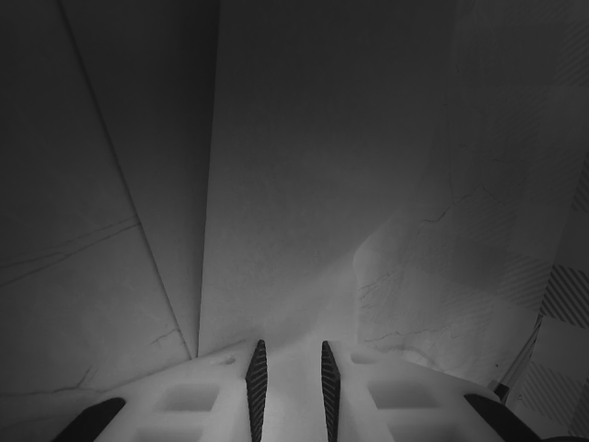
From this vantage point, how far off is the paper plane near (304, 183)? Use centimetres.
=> I'd estimate 8.5 cm.
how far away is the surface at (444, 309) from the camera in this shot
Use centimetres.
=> Roughly 20.0 cm from the viewpoint.
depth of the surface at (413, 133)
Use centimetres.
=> Depth: 11.8 cm.
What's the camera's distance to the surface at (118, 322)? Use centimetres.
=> Estimated at 6.5 cm.
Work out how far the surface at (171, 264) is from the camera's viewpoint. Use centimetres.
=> Its depth is about 7.0 cm.
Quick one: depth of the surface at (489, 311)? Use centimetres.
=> Close to 28.6 cm.
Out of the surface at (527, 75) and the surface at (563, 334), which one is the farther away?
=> The surface at (563, 334) is farther.
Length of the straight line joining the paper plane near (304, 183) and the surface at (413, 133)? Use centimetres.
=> They're about 5.3 cm apart.
